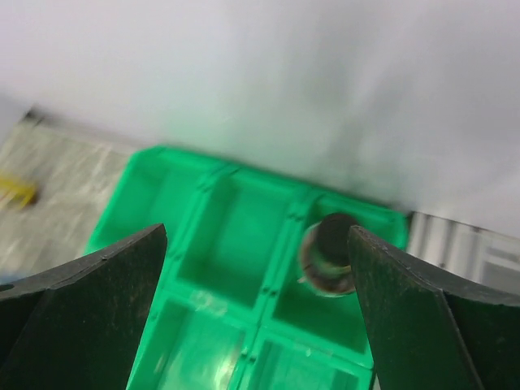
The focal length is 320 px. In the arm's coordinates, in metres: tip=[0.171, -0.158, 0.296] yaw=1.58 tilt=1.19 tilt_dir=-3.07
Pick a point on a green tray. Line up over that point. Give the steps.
Green tray: at (236, 219)
Where the gripper would land: (299, 273)
Error right in the picture ≈ -0.088 m
Error up in the picture ≈ 0.076 m
Picture right, in the arm's axes = (cos(yaw), sin(yaw)) = (cos(1.58), sin(1.58)) = (-0.009, 1.000)
Picture up, in the arm's axes = (-sin(yaw), cos(yaw)) = (-1.000, -0.009)
Move = error right × picture right + error up × picture up = -0.088 × (-0.009, 1.000) + 0.076 × (-1.000, -0.009) = (-0.075, -0.089) m
New position = tip + move = (0.171, -0.158) + (-0.075, -0.089) = (0.096, -0.247) m
Distance to move = √((-0.075)² + (-0.089)²) = 0.116 m
Lined up already (within 0.02 m)? 0.116 ≥ 0.02, so no
